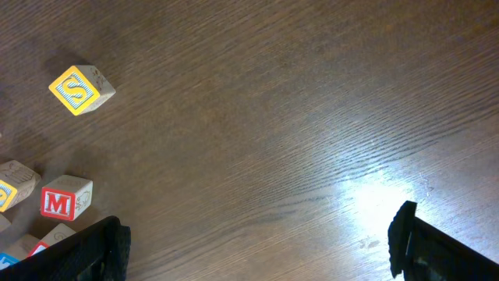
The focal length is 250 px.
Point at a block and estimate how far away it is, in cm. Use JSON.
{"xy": [82, 88], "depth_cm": 20.5}
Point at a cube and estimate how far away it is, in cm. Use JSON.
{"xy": [19, 179], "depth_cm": 23.7}
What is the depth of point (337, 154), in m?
0.266
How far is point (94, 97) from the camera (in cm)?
20.8
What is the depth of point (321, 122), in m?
0.255
